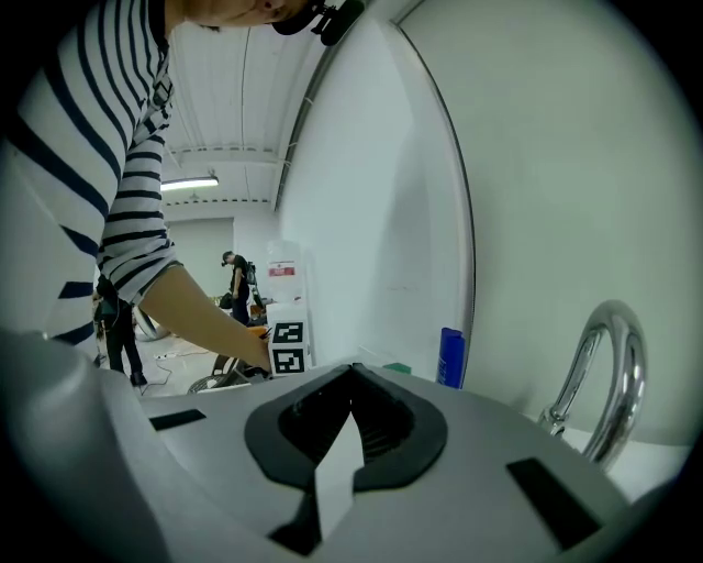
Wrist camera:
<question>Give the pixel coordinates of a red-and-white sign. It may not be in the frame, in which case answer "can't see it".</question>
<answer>283,269</answer>
